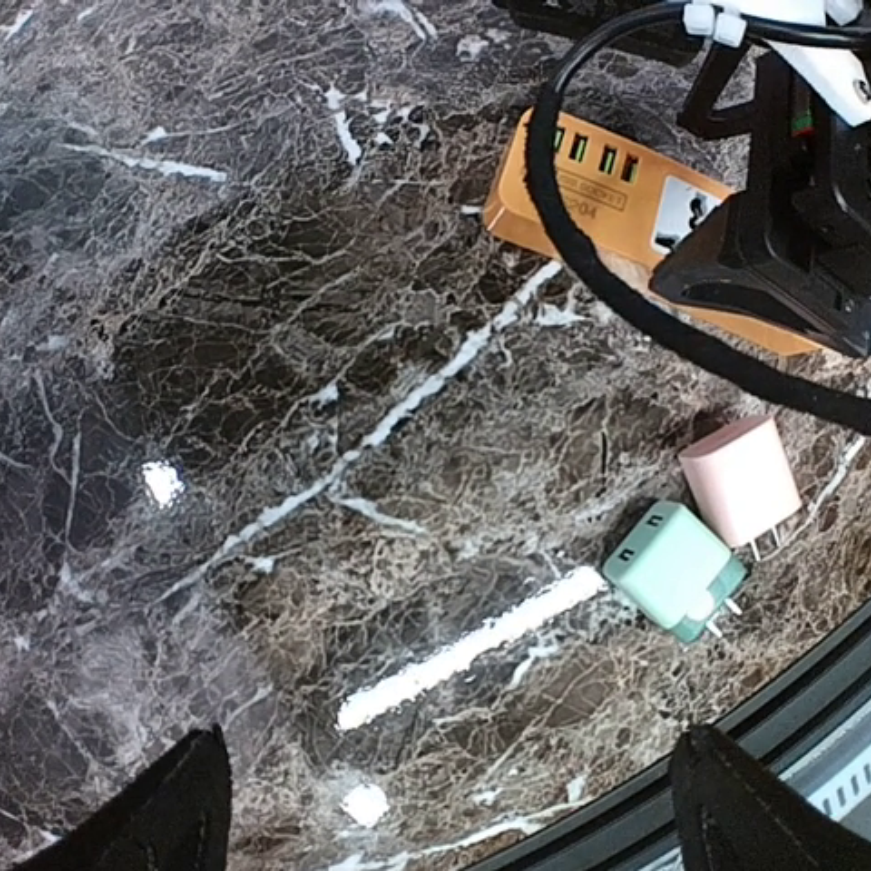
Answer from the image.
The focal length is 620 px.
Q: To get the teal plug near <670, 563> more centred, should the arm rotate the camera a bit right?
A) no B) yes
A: B
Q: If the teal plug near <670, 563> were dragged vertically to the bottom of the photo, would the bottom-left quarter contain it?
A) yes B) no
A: B
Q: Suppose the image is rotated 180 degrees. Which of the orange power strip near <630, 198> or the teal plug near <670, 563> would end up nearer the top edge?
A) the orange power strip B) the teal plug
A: B
